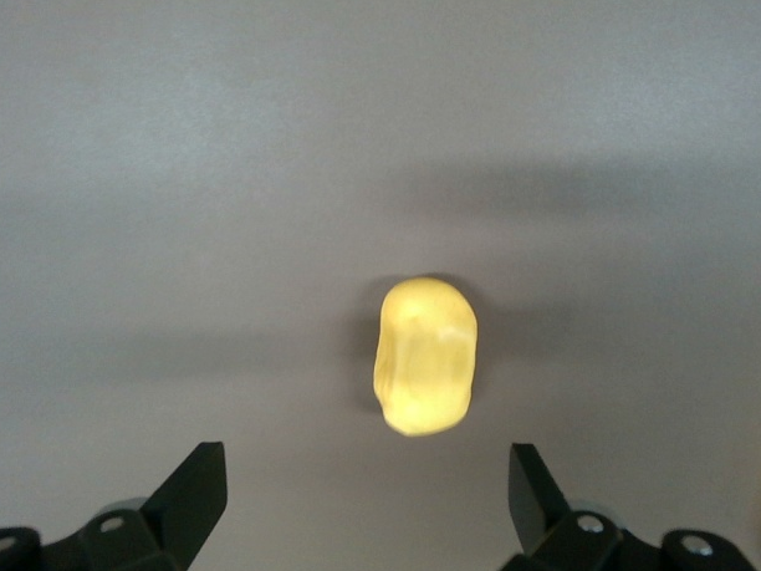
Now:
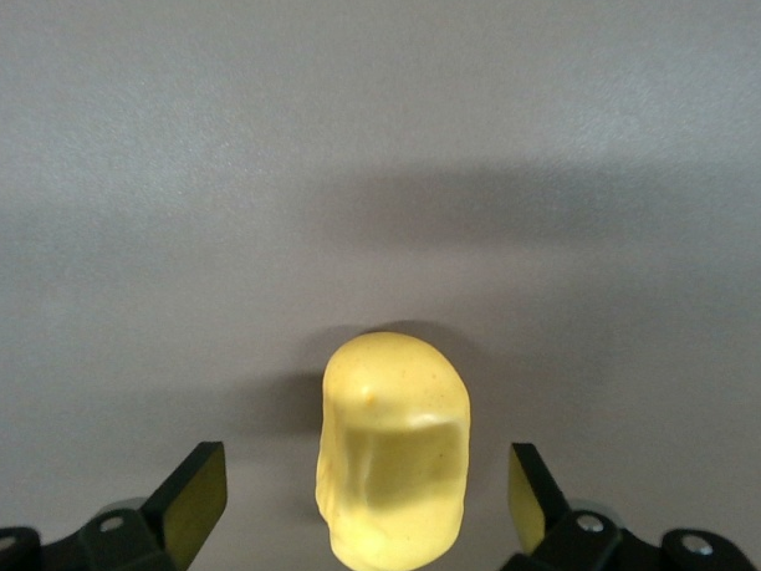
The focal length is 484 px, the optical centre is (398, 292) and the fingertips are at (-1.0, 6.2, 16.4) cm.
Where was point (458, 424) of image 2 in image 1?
[469, 337]
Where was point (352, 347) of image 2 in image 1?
[402, 286]
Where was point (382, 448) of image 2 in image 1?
[420, 349]
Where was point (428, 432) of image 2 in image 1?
[449, 340]
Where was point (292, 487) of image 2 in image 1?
[354, 386]
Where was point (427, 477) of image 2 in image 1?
[448, 368]
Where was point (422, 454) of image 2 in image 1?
[445, 353]
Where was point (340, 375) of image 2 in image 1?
[394, 302]
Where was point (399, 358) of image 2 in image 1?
[433, 293]
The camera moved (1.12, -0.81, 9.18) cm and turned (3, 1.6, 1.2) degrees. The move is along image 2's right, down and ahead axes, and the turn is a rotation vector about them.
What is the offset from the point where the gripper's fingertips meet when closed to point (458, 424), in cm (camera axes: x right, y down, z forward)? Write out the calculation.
Same point in image 1: (469, 337)
Lens distortion: small
With the camera's turn undone = (469, 337) rotated by (-3, -1.6, -1.2) degrees = (457, 361)
Disparity in y = 361 − 424 = -63 px
Pixels from centre = 361 − 292 = 69 px
Depth = (focal length × move down − pixels from centre × move ahead) ÷ disparity = (484 × (-0.81) − 69 × 9.18) ÷ (-63) = (-392.04 − 633.42) ÷ (-63) = -1025.46 ÷ (-63) = 16.3 cm
Right of the camera = (x − centre x) × depth ÷ focal length = (458 − 398) × 16.3 ÷ 484 = 2.0 cm
Down from the camera = (y − centre y) × depth ÷ focal length = (424 − 292) × 16.3 ÷ 484 = 4.4 cm
From the fingertips = (right, down, depth) − fingertips = (2.0, 4.4, 16.3) − (-1.0, 6.2, 16.4) = (3.0, -1.8, -0.1) cm
Between the fingers? maybe
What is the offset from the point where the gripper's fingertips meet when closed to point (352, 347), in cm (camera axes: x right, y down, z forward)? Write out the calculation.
Same point in image 1: (402, 286)
Lens distortion: small
With the camera's turn undone = (402, 286) rotated by (-3, -1.6, -1.2) degrees = (389, 311)
Disparity in x = 389 − 352 = 37 px
Pixels from centre = 389 − 398 = -9 px
Depth = (focal length × move right − pixels from centre × move ahead) ÷ disparity = (484 × 1.12 − (-9) × 9.18) ÷ 37 = (542.08 − (-82.62)) ÷ 37 = 624.7 ÷ 37 = 16.9 cm
Right of the camera = (x − centre x) × depth ÷ focal length = (352 − 398) × 16.9 ÷ 484 = -1.6 cm
Down from the camera = (y − centre y) × depth ÷ focal length = (347 − 292) × 16.9 ÷ 484 = 1.9 cm
From the fingertips = (right, down, depth) − fingertips = (-1.6, 1.9, 16.9) − (-1.0, 6.2, 16.4) = (-0.6, -4.3, 0.5) cm
Between the fingers? no
